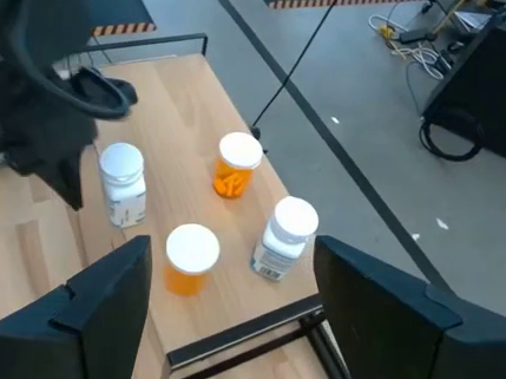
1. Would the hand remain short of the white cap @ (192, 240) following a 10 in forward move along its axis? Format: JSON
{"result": false}
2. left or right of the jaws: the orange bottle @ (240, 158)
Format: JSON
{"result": "right"}
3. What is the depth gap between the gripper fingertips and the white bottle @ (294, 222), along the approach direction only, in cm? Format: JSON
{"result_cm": 20.1}
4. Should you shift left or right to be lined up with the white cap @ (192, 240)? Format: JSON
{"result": "left"}
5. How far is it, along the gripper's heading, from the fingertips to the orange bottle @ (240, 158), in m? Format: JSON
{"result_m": 0.276}
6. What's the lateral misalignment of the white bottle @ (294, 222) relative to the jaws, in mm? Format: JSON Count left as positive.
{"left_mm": -69}
